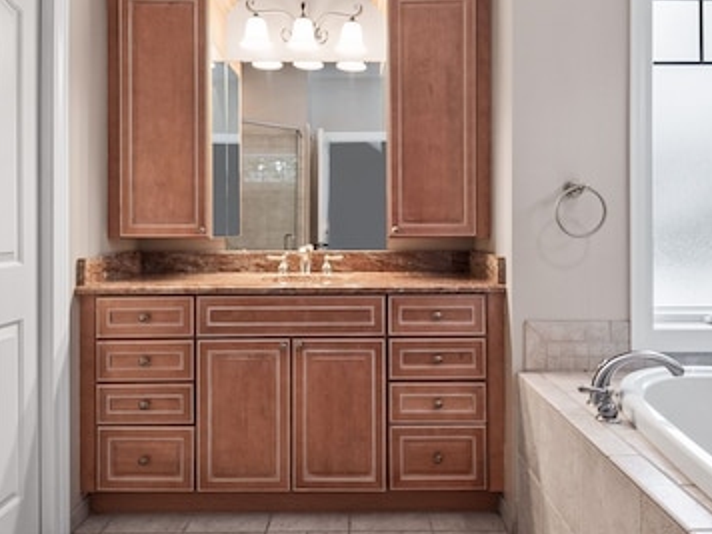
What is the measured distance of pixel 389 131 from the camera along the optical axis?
2935 mm

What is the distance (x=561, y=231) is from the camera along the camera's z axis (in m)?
2.49

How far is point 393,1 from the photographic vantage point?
2880 millimetres

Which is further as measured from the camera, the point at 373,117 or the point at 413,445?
the point at 373,117

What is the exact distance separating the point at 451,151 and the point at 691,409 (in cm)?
132

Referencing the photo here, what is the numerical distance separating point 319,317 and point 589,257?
99cm

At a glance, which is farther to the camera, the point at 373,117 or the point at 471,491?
the point at 373,117

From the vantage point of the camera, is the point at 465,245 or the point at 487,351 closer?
the point at 487,351

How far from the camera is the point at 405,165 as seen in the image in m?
2.92

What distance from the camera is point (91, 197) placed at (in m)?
2.80

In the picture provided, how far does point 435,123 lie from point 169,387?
1438 millimetres

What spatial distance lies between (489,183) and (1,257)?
176 centimetres

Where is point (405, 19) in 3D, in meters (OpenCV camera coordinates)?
(0.20, -1.00, 2.88)

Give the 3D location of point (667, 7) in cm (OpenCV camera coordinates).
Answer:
(115, -96, 261)

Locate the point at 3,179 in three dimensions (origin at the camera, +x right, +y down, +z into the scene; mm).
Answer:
(-1063, -267, 2223)

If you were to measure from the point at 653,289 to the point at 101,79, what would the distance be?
223cm

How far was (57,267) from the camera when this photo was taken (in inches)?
98.5

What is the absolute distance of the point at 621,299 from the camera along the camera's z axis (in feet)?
8.18

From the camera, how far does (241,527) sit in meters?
2.71

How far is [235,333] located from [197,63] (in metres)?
1.11

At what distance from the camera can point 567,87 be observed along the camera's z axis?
2448mm
